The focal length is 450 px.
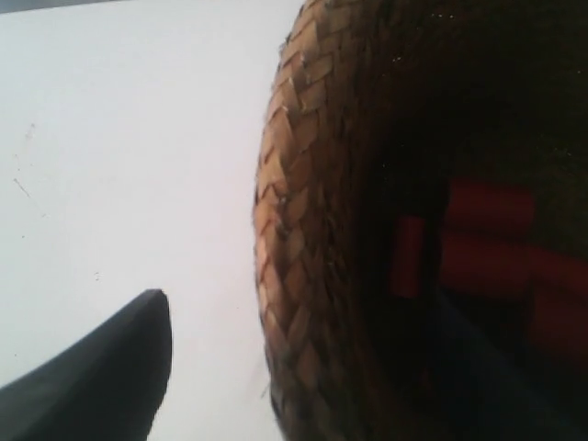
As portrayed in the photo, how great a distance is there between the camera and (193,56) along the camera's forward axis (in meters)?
0.387

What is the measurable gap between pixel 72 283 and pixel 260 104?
0.199 meters

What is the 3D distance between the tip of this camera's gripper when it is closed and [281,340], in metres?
0.026

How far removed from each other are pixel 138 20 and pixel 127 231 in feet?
0.614

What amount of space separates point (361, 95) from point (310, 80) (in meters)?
0.041

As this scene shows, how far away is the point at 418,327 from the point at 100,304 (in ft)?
0.741

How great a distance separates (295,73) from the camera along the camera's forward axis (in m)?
0.106

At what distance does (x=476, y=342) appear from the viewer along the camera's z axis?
3.56 inches

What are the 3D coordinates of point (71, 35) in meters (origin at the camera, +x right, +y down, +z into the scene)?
(-0.190, -0.141, 0.392)

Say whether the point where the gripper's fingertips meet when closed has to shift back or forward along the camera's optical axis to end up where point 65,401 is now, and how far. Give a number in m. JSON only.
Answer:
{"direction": "back", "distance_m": 0.051}

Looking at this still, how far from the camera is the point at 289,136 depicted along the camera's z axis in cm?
10.4

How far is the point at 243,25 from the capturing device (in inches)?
15.64

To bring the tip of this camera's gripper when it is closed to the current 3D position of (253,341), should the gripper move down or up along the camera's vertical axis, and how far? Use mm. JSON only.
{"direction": "down", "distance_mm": 70}

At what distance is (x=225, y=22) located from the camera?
398 mm

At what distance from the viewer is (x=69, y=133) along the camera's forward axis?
0.365m

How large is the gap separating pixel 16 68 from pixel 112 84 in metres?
0.083

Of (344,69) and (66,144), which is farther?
(66,144)

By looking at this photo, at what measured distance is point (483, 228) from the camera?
295mm

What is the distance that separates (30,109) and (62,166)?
0.059m

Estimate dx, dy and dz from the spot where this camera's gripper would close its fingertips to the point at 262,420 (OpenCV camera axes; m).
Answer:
(-0.022, 0.120, 0.194)

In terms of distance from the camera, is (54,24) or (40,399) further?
(54,24)

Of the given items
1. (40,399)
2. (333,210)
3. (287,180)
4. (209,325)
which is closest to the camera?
(40,399)

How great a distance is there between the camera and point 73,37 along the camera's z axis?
1.283 feet

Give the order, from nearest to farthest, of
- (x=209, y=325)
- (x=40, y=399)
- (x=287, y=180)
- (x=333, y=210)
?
(x=40, y=399) → (x=287, y=180) → (x=333, y=210) → (x=209, y=325)

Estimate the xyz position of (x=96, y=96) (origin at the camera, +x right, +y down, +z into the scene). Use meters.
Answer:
(-0.160, -0.086, 0.374)

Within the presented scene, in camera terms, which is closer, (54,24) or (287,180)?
(287,180)

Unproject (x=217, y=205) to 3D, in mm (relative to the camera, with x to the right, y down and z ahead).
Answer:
(-58, 4, 352)
